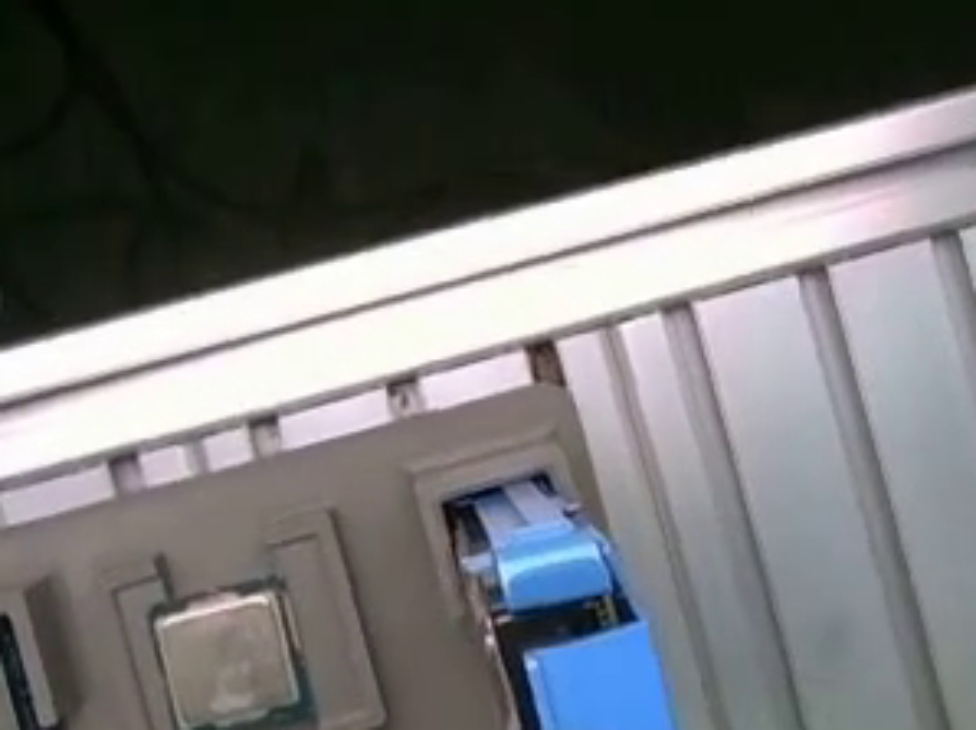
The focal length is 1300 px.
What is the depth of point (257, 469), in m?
0.351
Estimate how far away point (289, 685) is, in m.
0.337
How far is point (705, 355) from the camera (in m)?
0.365
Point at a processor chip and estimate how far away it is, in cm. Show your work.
Position in the image: (224, 643)
Endpoints: (166, 674), (294, 646)
Apparent size = √((294 − 166)² + (674 − 646)²) = 131 px
True size ≈ 3.4 cm
Distance from the camera = focal length × true size ÷ apparent size = 1300 × 3.4 ÷ 131 = 33.7 cm
